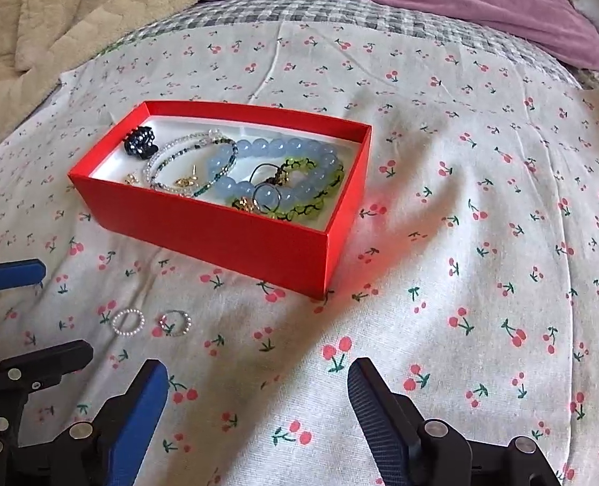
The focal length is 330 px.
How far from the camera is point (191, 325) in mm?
176

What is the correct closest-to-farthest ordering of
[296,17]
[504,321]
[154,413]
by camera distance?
[154,413] < [504,321] < [296,17]

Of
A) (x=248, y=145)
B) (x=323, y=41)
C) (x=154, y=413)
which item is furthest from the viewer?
(x=323, y=41)

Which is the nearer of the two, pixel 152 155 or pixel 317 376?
pixel 317 376

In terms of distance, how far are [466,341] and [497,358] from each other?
22mm

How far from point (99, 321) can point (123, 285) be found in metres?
0.03

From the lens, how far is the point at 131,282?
7.62 inches

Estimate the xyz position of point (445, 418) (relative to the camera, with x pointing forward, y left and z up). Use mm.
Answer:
(134, -74, -82)

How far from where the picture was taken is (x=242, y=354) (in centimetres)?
16.4

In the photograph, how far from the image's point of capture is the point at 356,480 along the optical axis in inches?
4.72

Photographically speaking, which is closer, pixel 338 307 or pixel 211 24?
pixel 338 307

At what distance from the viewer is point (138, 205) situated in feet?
0.58

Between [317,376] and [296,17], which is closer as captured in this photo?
[317,376]

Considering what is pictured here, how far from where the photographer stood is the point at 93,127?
313 millimetres

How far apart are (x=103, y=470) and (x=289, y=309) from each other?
0.13m

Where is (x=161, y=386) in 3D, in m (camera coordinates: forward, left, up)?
(0.100, 0.047, -0.050)

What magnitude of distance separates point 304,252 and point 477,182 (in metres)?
0.16

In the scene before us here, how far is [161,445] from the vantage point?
0.13m

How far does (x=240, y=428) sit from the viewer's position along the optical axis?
13.5cm

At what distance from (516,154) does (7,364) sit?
0.37 metres

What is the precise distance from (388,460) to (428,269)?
0.12 m

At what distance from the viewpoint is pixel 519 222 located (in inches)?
7.81

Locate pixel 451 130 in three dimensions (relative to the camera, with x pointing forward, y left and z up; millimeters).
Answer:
(238, -124, 93)
